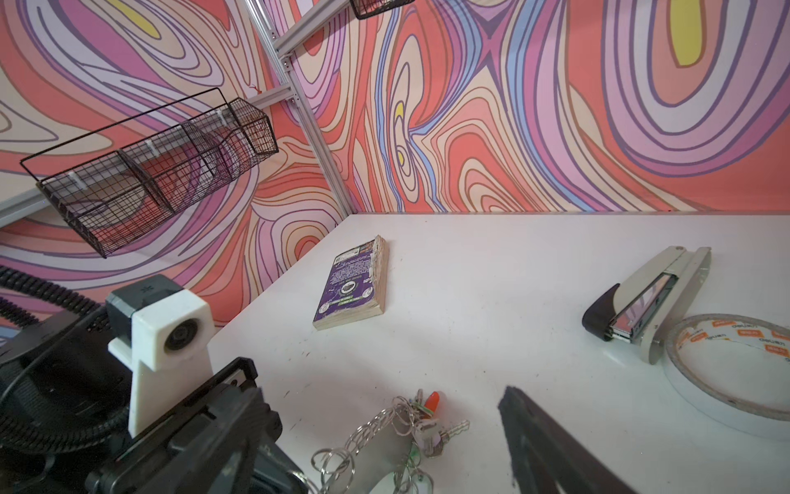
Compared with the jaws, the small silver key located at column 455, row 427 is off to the right.
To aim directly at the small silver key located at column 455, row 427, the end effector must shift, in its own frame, down.
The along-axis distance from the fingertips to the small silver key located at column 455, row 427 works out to 11.5cm.
